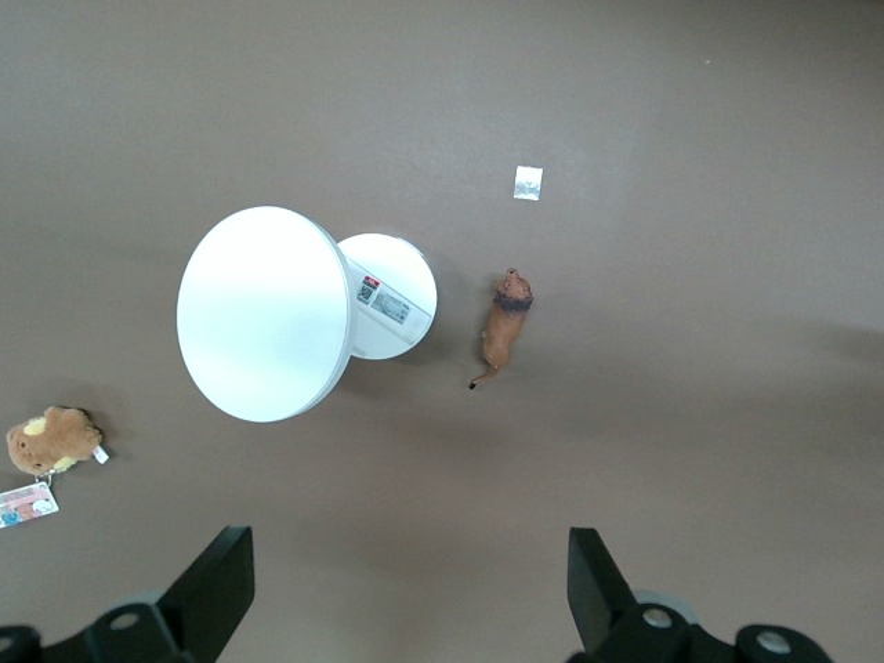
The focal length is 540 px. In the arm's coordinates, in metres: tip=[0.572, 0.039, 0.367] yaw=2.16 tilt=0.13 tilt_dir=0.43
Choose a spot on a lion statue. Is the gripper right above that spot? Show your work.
Lion statue: pixel (504, 330)
Going straight down, the gripper lands at: (443, 319)
Offset right in the image: about 0.056 m
Offset up in the image: about -0.001 m
Image right, in the arm's axes = (cos(yaw), sin(yaw)) = (cos(2.16), sin(2.16)) = (-0.556, 0.831)
Image up, in the arm's axes = (-sin(yaw), cos(yaw)) = (-0.831, -0.556)
Move = offset right * image right + offset up * image up = 0.056 * (-0.556, 0.831) + (-0.001) * (-0.831, -0.556) = (-0.030, 0.047) m
New position = tip + move = (0.572, 0.039) + (-0.030, 0.047) = (0.542, 0.086) m
Length of the move = sqrt((-0.030)^2 + 0.047^2) = 0.056 m
Lined up (within 0.02 m)? 0.056 >= 0.02, so no
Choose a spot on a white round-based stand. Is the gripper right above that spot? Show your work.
White round-based stand: pixel (297, 311)
Going straight down, the gripper lands at: (443, 319)
Offset right in the image: about -0.068 m
Offset up in the image: about 0.051 m
Image right, in the arm's axes = (cos(yaw), sin(yaw)) = (cos(2.16), sin(2.16)) = (-0.556, 0.831)
Image up, in the arm's axes = (-sin(yaw), cos(yaw)) = (-0.831, -0.556)
Move = offset right * image right + offset up * image up = -0.068 * (-0.556, 0.831) + 0.051 * (-0.831, -0.556) = (-0.005, -0.085) m
New position = tip + move = (0.572, 0.039) + (-0.005, -0.085) = (0.567, -0.046) m
Length of the move = sqrt((-0.005)^2 + (-0.085)^2) = 0.085 m
Lined up (within 0.02 m)? 0.085 >= 0.02, so no
